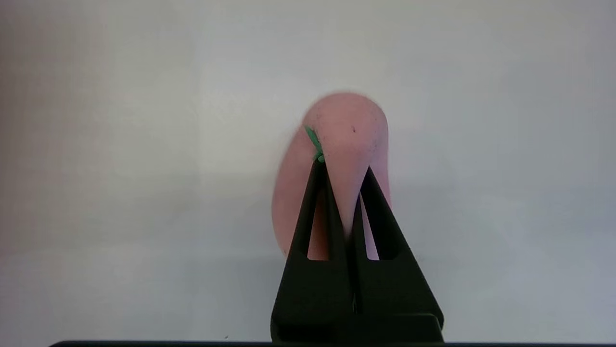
I want to know how far the surface at (x=553, y=119) is from the surface at (x=463, y=290). Roughly is fine.
Answer: 13 centimetres
How far apart, point to point, are the surface at (x=253, y=124) and the surface at (x=147, y=303)? Roughly is fine.
Answer: 13 centimetres
What is the depth value of the surface at (x=559, y=328)? Roughly is fine.
Answer: 21 centimetres
How far away from the viewer does the surface at (x=147, y=303) sit? Roughly is fine.
Answer: 19 centimetres
Find the distance between the surface at (x=463, y=290) and the camera. Roughly is fine.
Answer: 21 centimetres
The surface at (x=253, y=124) — depth? Roughly is fine.
Answer: 20 centimetres
